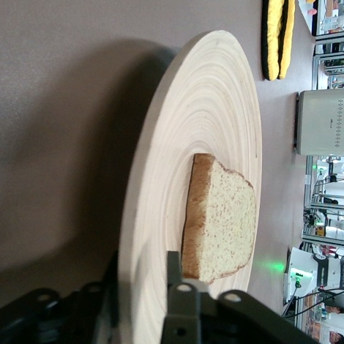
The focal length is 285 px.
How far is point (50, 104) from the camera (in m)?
0.145
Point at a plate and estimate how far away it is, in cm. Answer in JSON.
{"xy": [202, 117], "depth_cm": 24.8}
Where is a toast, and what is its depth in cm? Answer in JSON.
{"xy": [221, 223], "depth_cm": 27.5}
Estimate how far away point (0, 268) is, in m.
0.128
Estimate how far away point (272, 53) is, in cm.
53.8
